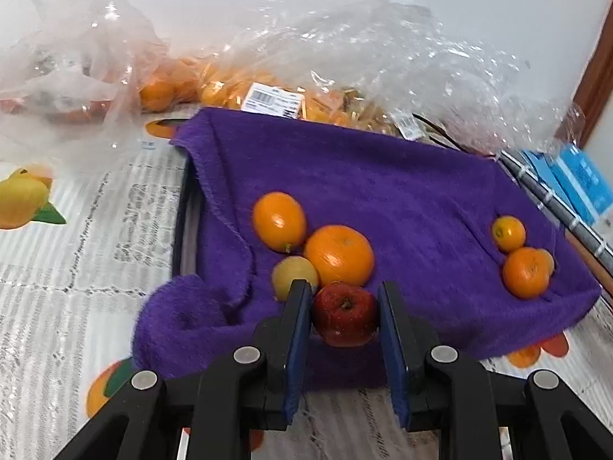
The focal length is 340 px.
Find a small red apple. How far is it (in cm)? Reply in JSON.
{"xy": [343, 313], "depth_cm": 10.7}
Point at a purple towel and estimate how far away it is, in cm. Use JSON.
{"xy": [393, 184], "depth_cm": 31.5}
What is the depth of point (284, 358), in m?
0.076
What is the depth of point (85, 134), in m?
0.226
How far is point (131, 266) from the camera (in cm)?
16.1
